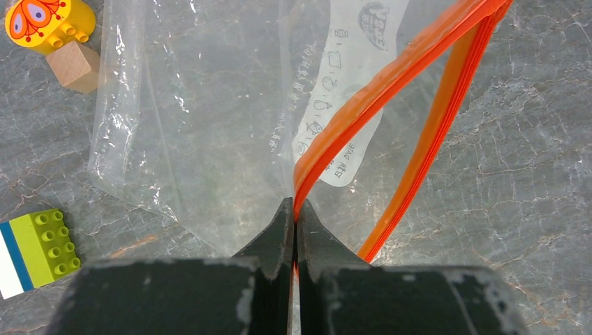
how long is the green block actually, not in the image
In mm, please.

about 62 mm

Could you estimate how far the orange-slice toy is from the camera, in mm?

about 257 mm

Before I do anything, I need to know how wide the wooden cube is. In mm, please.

about 40 mm

